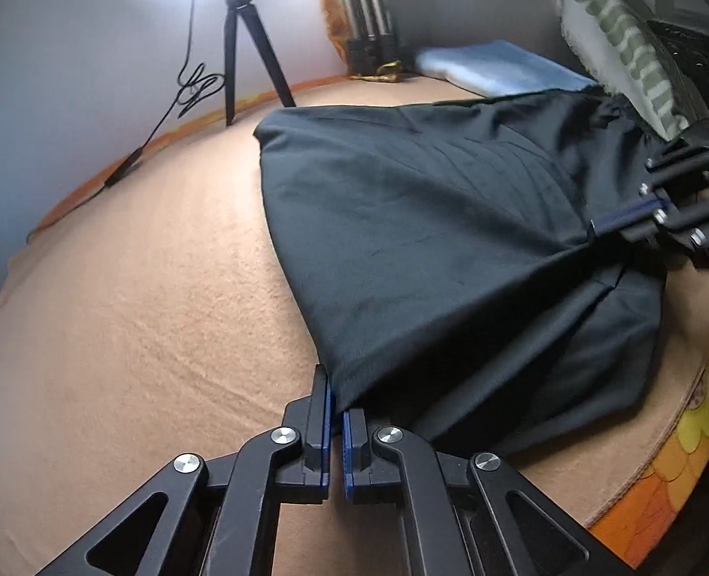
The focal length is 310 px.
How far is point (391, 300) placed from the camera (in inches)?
5.30

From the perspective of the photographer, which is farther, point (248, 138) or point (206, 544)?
point (248, 138)

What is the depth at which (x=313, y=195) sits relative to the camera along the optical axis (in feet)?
0.625

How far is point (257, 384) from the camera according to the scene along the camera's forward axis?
13.6 centimetres

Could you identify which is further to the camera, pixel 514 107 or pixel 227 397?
pixel 514 107

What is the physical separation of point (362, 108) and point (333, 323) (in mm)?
243

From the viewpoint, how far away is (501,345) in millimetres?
123

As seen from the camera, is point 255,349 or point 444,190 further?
point 444,190

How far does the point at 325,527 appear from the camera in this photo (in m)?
0.095

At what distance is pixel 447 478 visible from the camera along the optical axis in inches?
2.54

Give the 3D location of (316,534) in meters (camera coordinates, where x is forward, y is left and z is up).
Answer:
(0.093, 0.014, -0.096)

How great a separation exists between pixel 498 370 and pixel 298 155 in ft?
0.646

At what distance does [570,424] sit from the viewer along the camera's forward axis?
3.99 inches

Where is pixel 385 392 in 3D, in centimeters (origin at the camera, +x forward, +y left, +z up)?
(11.0, -1.2, -3.8)

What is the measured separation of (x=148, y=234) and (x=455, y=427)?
26.1 centimetres

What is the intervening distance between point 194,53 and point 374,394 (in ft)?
1.731

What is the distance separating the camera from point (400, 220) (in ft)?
0.567

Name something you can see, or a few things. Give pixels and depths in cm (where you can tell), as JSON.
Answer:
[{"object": "green striped cushion", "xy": [612, 41]}, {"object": "black tripod", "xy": [230, 46], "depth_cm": 28.0}, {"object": "tan blanket", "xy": [149, 311], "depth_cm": 16.8}, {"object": "blue folded cloth", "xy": [490, 67], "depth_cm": 36.3}]
